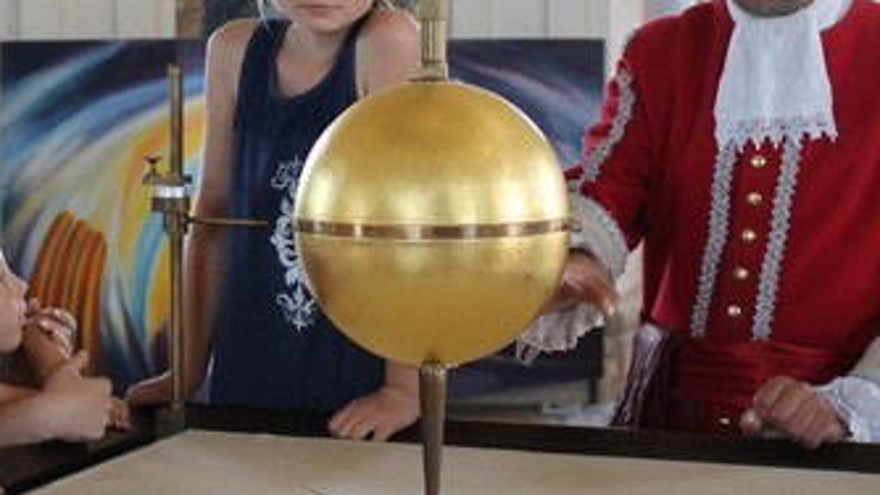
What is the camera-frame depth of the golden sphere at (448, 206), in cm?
128.9
